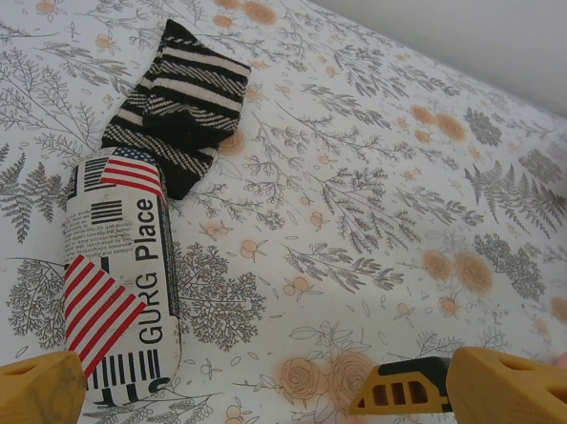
**Question:** Would lifting the flag-patterned roll straight up in the picture leave it on the left side of the image?
(1) yes
(2) no
**Answer:** (1)

**Question:** With +z pointing forward from the camera, does the striped sock near (x=180, y=95) have the lesser z coordinate compared with the flag-patterned roll?
(1) yes
(2) no
**Answer:** (2)

**Question:** In a 1x2 grid whose cells are indexed by increasing x, which cell contains the flag-patterned roll, column 0 or column 1?
(1) column 0
(2) column 1
**Answer:** (1)

